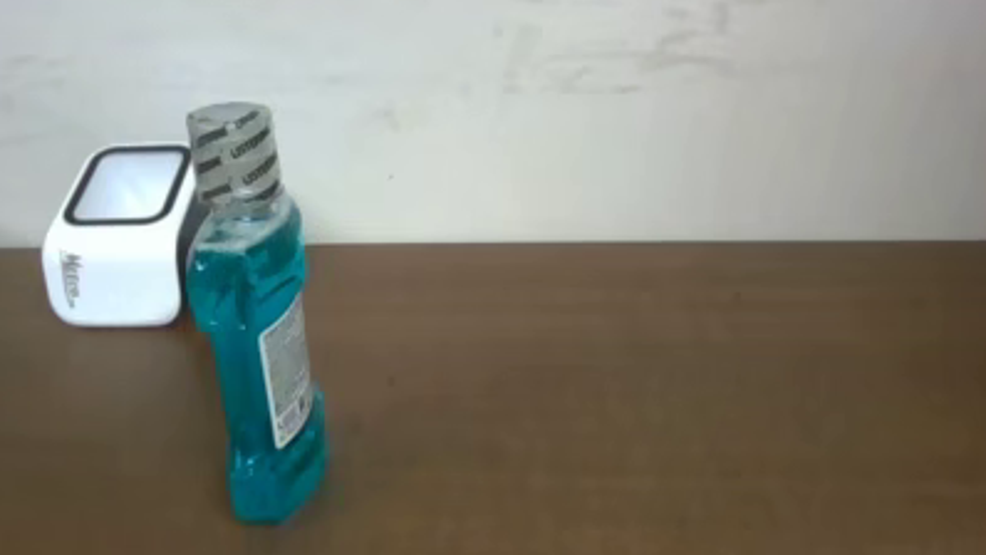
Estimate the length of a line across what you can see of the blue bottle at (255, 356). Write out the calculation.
Physical size ≈ 17.6 cm
Edges: (226, 106), (275, 522)
Apparent size = sqrt((275 - 226)^2 + (522 - 106)^2) = 419 px
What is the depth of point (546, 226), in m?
0.62
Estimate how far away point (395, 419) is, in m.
0.43
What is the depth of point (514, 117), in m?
0.59
